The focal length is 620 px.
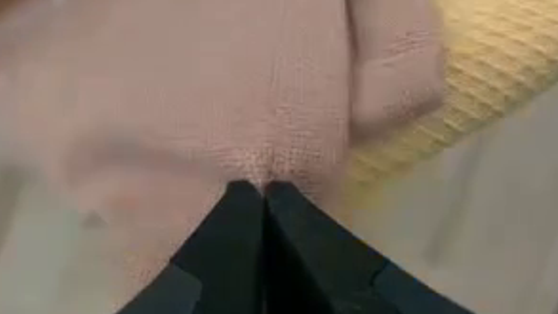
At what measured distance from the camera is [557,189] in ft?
1.118

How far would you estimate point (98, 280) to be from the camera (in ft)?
1.000

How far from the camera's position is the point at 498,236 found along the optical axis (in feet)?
1.105

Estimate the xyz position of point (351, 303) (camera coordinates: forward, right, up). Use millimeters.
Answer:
(68, 7, -15)

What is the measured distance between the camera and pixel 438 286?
0.334 m

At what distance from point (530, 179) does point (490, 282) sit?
2.24 inches

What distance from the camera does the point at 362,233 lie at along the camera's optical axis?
325mm

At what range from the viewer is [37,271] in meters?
0.299

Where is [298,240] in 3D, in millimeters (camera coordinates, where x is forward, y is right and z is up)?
(83, 2, -11)

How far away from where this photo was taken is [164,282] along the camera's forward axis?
0.069 meters

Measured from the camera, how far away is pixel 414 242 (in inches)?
12.98

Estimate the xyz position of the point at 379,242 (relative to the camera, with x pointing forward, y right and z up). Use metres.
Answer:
(0.327, 0.050, -0.043)

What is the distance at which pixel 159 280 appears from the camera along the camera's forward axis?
70mm
